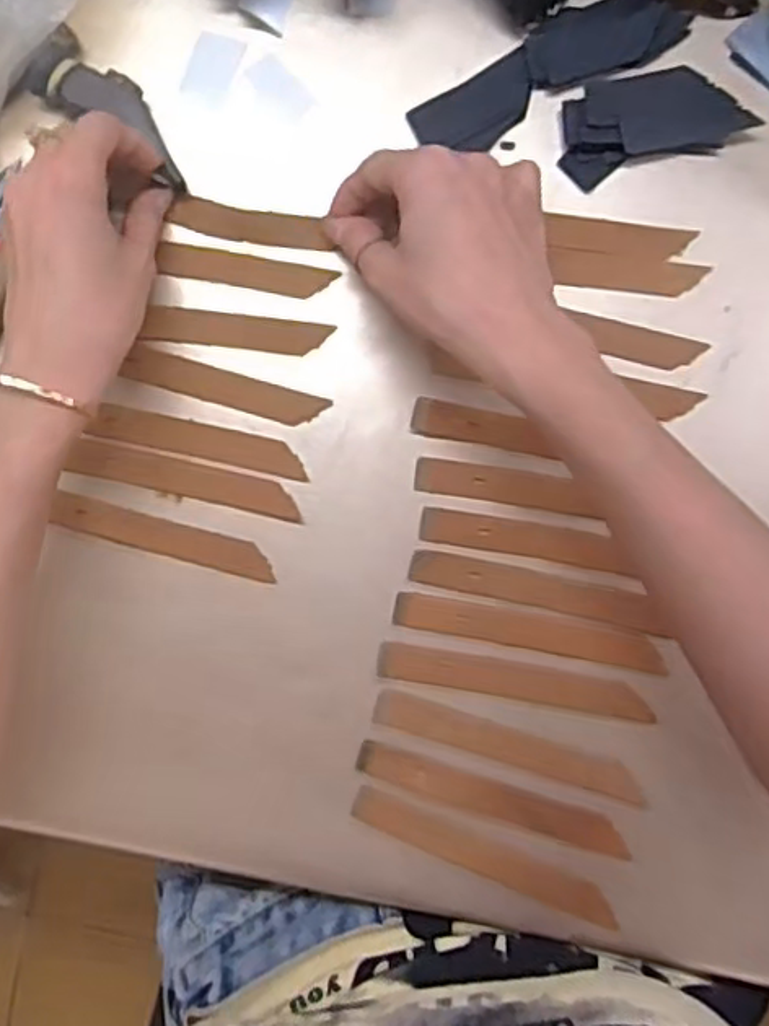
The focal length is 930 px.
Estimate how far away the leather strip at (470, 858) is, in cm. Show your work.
Opposite edges: (353, 801), (615, 916)
Actual span ≈ 13.2 cm
Span in pixels = √((615 - 353)² + (916 - 801)²) = 286 px
Depth = focal length · actual span / span in pixels = 930 · 13.2 / 286 = 42.9 cm
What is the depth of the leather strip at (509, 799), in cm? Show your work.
Opposite edges: (357, 756), (624, 842)
Actual span ≈ 13.0 cm
Span in pixels = √((624 - 357)² + (842 - 756)²) = 281 px
Depth = focal length · actual span / span in pixels = 930 · 13.0 / 281 = 43.0 cm
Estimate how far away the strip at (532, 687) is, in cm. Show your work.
Opposite edges: (379, 657), (647, 705)
Actual span ≈ 12.8 cm
Span in pixels = √((647 - 379)² + (705 - 657)²) = 272 px
Depth = focal length · actual span / span in pixels = 930 · 12.8 / 272 = 43.8 cm
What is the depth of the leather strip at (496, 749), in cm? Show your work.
Opposite edges: (375, 705), (640, 790)
Actual span ≈ 13.0 cm
Span in pixels = √((640 - 375)² + (790 - 705)²) = 278 px
Depth = focal length · actual span / span in pixels = 930 · 13.0 / 278 = 43.5 cm
